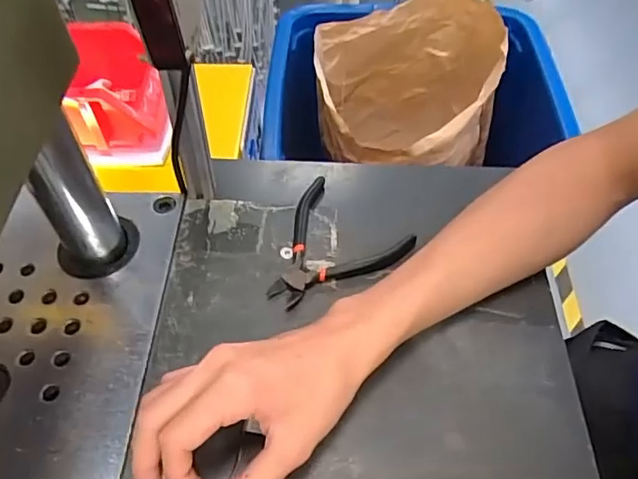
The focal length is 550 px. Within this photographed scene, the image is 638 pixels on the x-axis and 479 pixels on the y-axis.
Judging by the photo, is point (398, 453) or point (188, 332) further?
point (188, 332)

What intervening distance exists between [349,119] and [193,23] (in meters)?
0.536

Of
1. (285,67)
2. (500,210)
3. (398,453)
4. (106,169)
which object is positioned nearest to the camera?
(398,453)

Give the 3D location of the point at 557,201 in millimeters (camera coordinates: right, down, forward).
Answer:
(171, -27, 389)

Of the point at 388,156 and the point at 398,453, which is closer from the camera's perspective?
the point at 398,453

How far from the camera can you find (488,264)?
383 mm

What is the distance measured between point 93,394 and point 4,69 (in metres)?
0.210

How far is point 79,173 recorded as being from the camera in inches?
15.08

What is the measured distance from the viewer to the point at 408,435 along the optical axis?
355 millimetres

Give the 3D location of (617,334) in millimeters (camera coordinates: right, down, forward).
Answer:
(335, 107, 603)

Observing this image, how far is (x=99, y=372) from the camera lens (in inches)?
14.91

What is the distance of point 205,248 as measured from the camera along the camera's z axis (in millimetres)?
445

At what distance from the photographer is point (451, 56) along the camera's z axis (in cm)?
108.1

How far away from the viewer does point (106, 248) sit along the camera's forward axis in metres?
0.428

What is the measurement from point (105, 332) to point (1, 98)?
0.170 metres

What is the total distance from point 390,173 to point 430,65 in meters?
0.679

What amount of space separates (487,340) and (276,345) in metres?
0.165

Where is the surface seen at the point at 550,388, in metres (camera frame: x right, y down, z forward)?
(0.160, 0.103, 0.372)

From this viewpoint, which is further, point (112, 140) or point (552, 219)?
point (112, 140)

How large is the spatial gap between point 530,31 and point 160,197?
85.7 centimetres

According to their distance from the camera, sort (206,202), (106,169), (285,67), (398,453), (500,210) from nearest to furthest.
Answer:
(398,453), (500,210), (206,202), (106,169), (285,67)

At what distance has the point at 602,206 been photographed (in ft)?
1.317

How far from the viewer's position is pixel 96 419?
1.171ft
